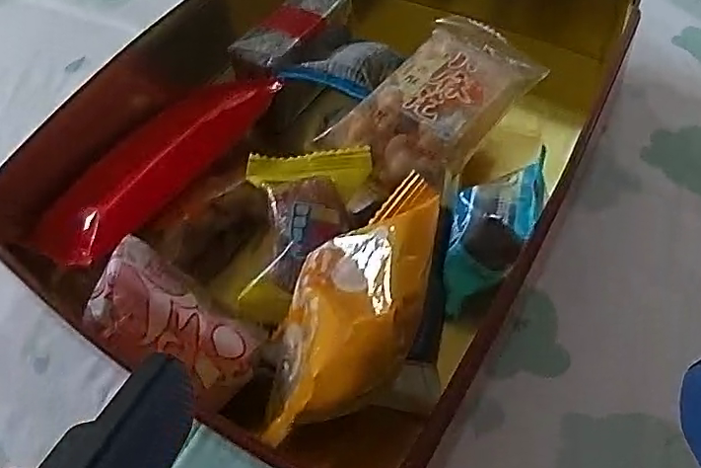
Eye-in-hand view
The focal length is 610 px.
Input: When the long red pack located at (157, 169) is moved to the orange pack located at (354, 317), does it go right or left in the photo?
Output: right
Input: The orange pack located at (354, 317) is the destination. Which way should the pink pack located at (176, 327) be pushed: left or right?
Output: right
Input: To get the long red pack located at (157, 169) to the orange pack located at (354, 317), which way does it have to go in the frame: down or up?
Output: down
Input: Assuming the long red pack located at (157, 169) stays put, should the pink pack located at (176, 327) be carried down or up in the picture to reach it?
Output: up
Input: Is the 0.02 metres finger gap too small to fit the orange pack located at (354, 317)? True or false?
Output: true
